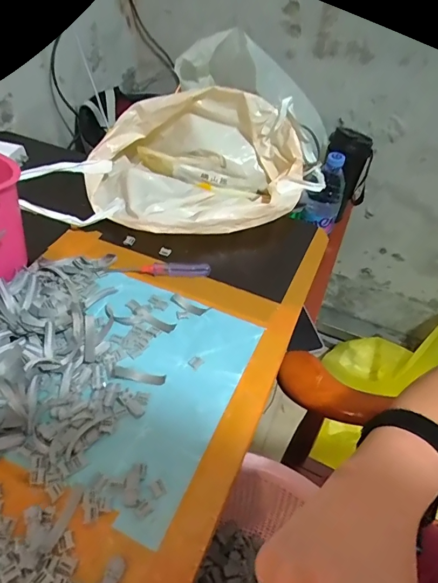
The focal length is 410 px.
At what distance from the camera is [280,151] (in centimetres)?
63.6

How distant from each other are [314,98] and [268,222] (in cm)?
63.2

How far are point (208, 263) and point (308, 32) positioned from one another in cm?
68.1

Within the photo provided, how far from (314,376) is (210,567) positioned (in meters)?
0.242

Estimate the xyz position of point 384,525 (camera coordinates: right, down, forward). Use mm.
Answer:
(87, 123, 218)

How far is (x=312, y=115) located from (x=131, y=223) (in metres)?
0.561

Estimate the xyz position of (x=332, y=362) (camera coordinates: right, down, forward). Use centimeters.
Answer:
(37.0, 23.1, 135.0)

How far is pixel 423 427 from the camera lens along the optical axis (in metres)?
0.291

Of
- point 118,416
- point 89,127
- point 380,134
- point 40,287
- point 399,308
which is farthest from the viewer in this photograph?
point 399,308

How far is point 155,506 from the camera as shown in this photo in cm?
33.5

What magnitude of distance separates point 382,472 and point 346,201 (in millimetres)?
779

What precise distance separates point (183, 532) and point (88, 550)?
7.1cm

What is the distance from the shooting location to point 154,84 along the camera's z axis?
1.066m

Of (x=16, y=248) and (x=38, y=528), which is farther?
(x=16, y=248)

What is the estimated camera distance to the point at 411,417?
0.971 feet

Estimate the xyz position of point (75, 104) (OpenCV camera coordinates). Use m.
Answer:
(-0.302, -0.393, 0.870)

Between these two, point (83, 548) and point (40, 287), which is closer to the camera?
point (83, 548)

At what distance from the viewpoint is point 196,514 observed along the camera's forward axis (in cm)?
33.3

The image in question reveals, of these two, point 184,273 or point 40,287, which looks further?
point 184,273

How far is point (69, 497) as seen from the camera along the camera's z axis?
33.4cm

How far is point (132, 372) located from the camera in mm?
415

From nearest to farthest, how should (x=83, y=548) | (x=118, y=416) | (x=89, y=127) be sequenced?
(x=83, y=548), (x=118, y=416), (x=89, y=127)

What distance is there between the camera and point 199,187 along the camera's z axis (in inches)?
25.30
